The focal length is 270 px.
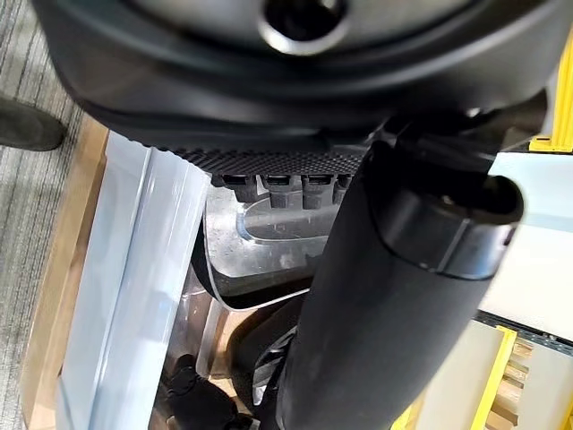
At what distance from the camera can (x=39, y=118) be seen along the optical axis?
49.5 centimetres

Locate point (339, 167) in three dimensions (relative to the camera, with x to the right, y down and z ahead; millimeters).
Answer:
(12, -19, 86)

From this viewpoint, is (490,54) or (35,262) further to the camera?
(35,262)

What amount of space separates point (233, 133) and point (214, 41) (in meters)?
0.018

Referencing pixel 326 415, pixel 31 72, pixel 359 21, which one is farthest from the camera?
pixel 31 72

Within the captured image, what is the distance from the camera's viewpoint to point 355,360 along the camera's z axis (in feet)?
0.244

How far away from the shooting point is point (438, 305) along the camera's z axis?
0.062m

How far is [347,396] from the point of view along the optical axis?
8.1 cm

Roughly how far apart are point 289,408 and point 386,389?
0.040m

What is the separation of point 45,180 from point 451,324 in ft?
2.353

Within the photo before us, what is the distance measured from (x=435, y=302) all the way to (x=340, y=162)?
0.046m

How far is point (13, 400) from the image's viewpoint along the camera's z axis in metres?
0.523

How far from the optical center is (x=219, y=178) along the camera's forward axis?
0.109 metres

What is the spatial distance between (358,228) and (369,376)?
0.043 m

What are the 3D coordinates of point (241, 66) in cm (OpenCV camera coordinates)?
(-1.0, -2.8, 4.7)

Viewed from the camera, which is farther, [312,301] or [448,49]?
[312,301]

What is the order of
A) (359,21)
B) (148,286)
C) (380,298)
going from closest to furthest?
(359,21) → (380,298) → (148,286)

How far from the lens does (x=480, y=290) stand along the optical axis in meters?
0.063

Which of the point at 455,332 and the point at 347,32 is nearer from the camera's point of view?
the point at 347,32

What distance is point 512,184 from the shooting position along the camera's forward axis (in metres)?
0.059

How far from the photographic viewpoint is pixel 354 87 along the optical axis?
48 mm

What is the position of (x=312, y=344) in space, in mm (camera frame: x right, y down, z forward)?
(4, 35, 81)

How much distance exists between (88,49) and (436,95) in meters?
0.060
